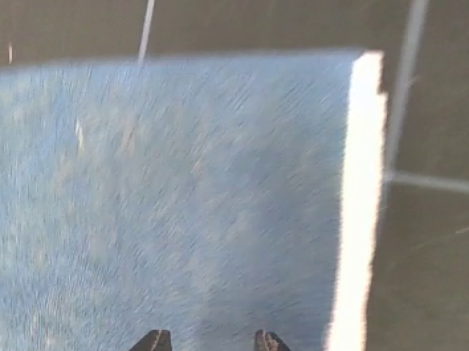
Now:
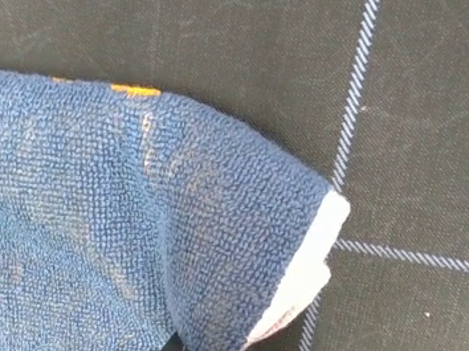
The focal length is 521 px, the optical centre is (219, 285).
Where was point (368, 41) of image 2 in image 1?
[415, 36]
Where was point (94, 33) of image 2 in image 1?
[224, 38]
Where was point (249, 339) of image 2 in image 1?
moved
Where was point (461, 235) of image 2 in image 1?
out of view
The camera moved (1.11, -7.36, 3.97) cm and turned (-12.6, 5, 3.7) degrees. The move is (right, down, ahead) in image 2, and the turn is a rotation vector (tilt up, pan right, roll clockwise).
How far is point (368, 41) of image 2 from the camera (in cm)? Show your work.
In image 1: (415, 36)
Lens distortion: small
Without the rotation = (415, 36) rotated by (12.6, -5, -3.7) degrees = (367, -126)
Disparity in y = -126 - 41 = -167 px
Pixels from centre = -126 - 285 = -411 px
Depth = (focal length * move down - pixels from centre * move ahead) / disparity = (521 * (-7.36) - (-411) * 3.97) / (-167) = (-3834.56 - (-1631.67)) / (-167) = -2202.89 / (-167) = 13.2 cm
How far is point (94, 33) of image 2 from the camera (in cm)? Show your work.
In image 1: (224, 38)
Lens distortion: small
Without the rotation = (224, 38) rotated by (12.6, -5, -3.7) degrees = (153, -121)
Disparity in y = -121 - 33 = -154 px
Pixels from centre = -121 - 285 = -406 px
Depth = (focal length * move down - pixels from centre * move ahead) / disparity = (521 * (-7.36) - (-406) * 3.97) / (-154) = (-3834.56 - (-1611.82)) / (-154) = -2222.74 / (-154) = 14.4 cm
